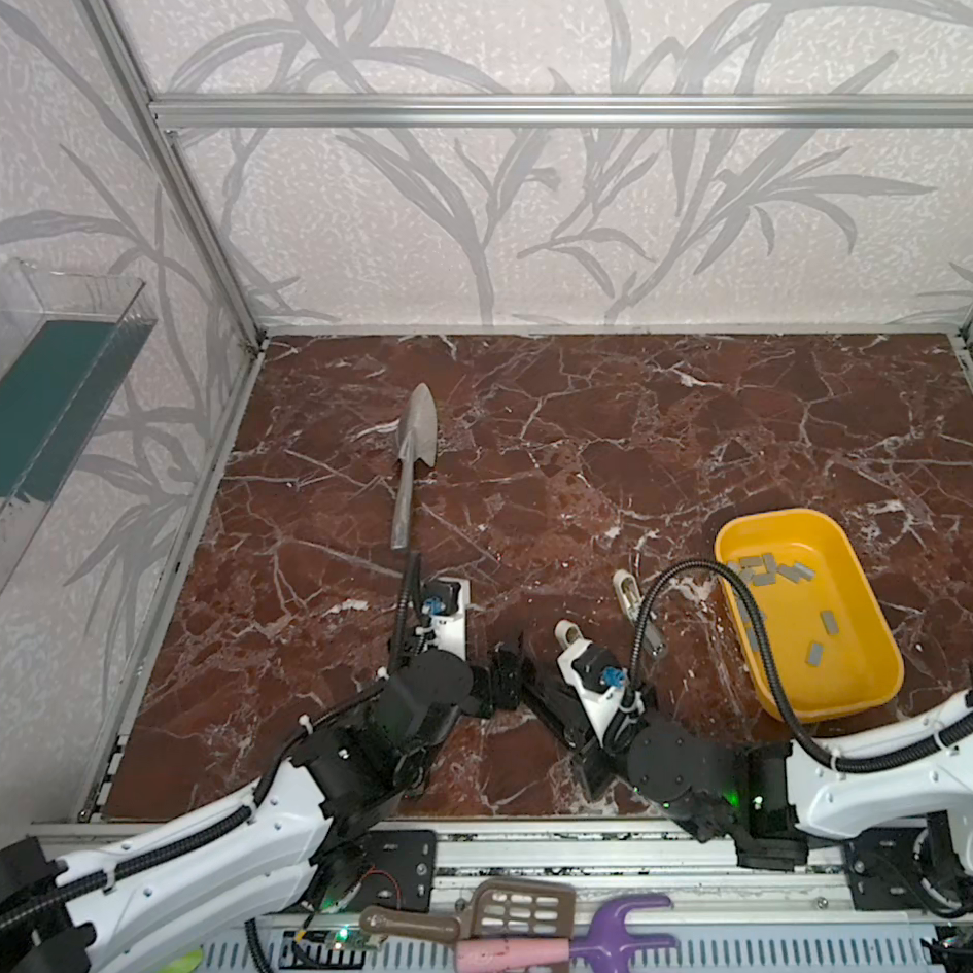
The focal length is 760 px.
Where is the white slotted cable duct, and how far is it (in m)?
(909, 952), 0.719 m
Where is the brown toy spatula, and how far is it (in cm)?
(493, 910), 73.9 cm
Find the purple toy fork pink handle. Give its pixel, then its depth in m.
(606, 948), 0.691 m
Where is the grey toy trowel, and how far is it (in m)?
(419, 445), 1.072 m
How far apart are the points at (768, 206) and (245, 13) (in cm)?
72.4
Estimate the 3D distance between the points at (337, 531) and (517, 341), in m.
0.413
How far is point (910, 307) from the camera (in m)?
1.262
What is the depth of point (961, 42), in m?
0.926
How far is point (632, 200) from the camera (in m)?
1.096
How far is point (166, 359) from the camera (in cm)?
104.5
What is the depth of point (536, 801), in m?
0.802
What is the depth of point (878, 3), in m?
0.891
